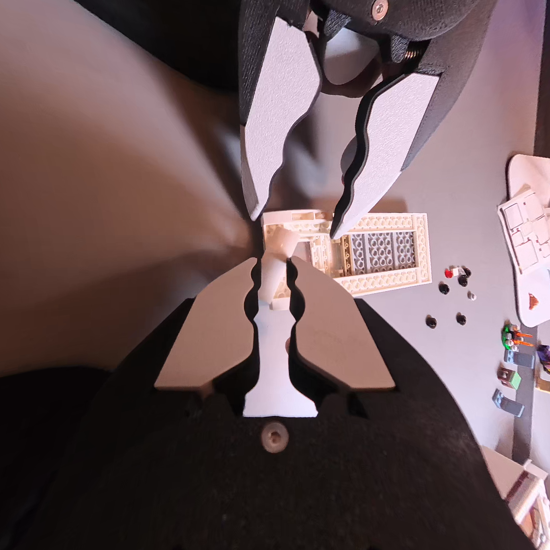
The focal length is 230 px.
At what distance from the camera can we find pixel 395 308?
21.6 centimetres

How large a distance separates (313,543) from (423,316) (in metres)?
0.240

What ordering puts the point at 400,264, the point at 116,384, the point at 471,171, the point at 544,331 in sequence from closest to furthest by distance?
1. the point at 116,384
2. the point at 400,264
3. the point at 471,171
4. the point at 544,331

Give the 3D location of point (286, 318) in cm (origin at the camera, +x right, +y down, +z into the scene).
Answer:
(0.8, 3.2, 17.2)

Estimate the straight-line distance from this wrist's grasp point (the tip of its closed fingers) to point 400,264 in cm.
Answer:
12.4

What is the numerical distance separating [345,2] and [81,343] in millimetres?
194

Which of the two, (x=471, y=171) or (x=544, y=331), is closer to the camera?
(x=471, y=171)

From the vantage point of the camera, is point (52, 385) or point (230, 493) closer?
point (230, 493)

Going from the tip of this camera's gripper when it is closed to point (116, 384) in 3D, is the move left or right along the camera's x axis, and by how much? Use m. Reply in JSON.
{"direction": "left", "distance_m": 0.043}

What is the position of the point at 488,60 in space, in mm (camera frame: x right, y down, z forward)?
(258, -259, 278)

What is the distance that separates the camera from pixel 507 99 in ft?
0.967

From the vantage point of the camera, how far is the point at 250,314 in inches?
4.22

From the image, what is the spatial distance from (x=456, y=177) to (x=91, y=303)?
0.348 meters

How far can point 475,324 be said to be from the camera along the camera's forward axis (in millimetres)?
265

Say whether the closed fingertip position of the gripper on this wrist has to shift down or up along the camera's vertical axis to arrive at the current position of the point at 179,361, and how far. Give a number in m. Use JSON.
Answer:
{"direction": "down", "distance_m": 0.034}

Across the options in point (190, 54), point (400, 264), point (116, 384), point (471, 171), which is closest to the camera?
point (116, 384)

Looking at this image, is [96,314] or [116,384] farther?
[96,314]

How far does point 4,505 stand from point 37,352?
0.061 m

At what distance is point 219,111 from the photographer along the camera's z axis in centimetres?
15.4

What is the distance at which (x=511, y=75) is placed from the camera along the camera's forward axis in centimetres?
30.0

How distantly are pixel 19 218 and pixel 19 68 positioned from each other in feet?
0.246

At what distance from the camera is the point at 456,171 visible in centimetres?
25.3

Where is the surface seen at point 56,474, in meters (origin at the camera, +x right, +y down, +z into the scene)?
(-0.099, 0.090, 0.104)

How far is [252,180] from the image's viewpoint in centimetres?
13.0

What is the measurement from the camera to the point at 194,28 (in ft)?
0.426

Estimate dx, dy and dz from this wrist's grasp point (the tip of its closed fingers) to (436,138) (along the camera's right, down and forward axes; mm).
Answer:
(169, -134, 96)

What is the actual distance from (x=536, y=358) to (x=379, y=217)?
345 mm
